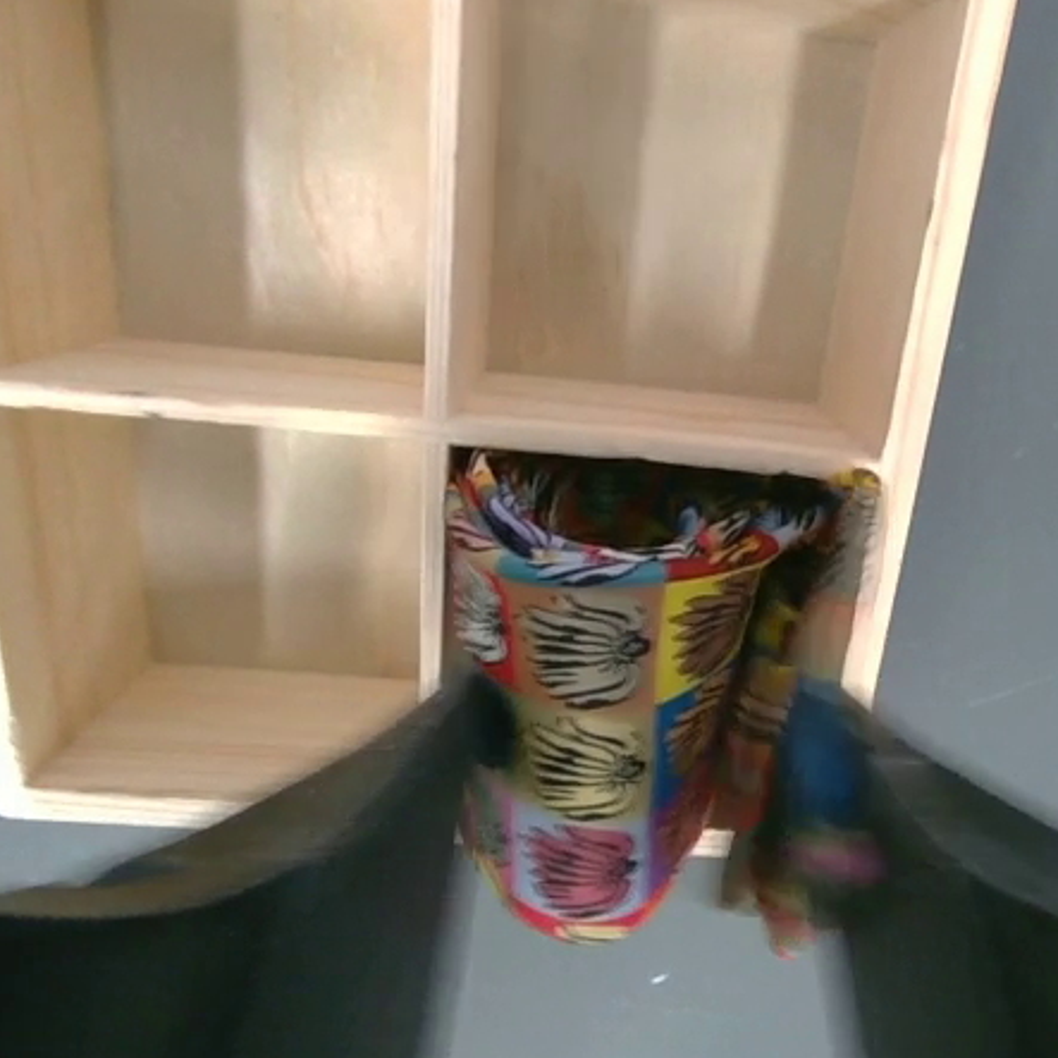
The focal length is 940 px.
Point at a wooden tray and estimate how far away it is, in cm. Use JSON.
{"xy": [259, 244], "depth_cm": 18.3}
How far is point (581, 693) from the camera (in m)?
0.130
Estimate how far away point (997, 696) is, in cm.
23.4
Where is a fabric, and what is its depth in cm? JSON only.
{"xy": [650, 607], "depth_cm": 12.6}
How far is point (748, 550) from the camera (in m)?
0.133
